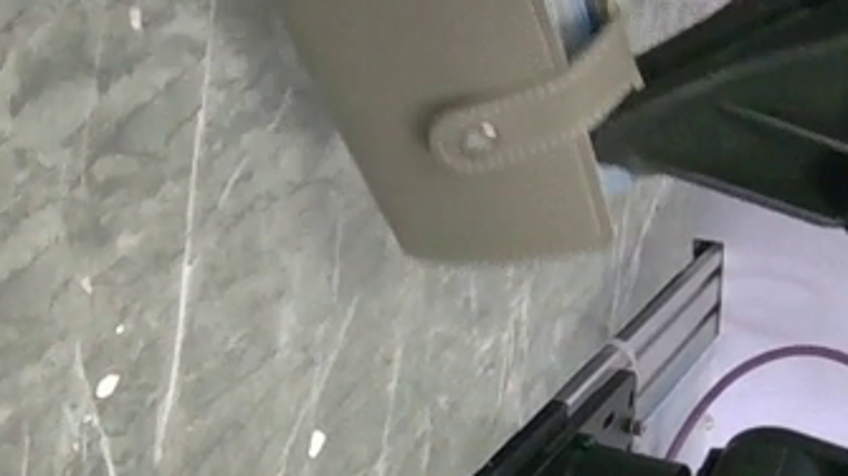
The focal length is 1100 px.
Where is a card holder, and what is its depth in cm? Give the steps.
Pixel: (459, 36)
Opposite edges: (327, 105), (627, 30)
Size in the image = √((627 − 327)² + (105 − 30)²) = 309 px
Physical size ≈ 7.6 cm
Distance from the camera = focal length × physical size ÷ size in the image = 1100 × 7.6 ÷ 309 = 27.1 cm
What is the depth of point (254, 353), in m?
0.346
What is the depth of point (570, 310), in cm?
56.8
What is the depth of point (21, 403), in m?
0.270
